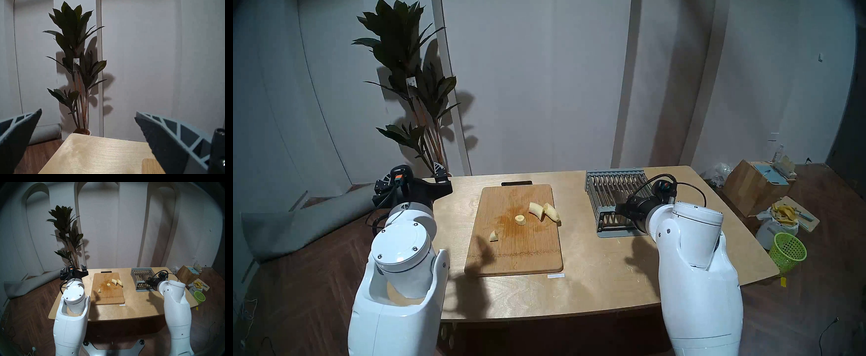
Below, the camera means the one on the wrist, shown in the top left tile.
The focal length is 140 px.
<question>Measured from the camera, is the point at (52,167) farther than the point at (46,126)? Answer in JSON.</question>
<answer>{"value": false}</answer>
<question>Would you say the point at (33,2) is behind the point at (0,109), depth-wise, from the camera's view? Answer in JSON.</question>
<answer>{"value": false}</answer>
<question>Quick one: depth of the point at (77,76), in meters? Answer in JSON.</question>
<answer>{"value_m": 1.46}</answer>
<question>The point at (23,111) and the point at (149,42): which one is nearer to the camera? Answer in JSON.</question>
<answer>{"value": "point at (149,42)"}</answer>
